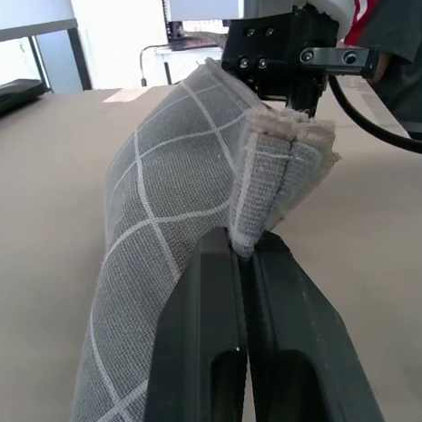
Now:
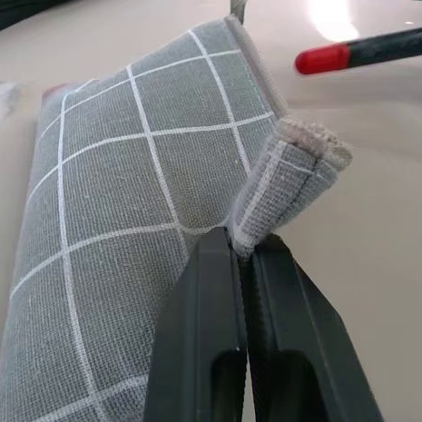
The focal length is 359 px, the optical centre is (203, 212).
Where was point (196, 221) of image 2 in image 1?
moved
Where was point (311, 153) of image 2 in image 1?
moved
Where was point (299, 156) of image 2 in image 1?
moved
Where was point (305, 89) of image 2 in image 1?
hidden
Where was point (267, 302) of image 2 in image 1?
on the gripper
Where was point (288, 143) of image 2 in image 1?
moved
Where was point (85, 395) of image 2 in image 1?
moved
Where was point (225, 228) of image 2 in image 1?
on the gripper
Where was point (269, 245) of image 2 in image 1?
on the gripper
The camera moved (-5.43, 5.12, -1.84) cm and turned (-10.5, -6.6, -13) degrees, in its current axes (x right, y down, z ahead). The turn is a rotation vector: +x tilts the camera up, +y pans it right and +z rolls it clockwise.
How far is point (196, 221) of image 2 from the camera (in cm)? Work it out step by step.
In image 1: it moved, so can't triangulate
Estimated depth ≈ 11.2 cm
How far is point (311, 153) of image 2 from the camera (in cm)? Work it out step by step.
In image 1: it moved, so can't triangulate
Estimated depth ≈ 6.8 cm
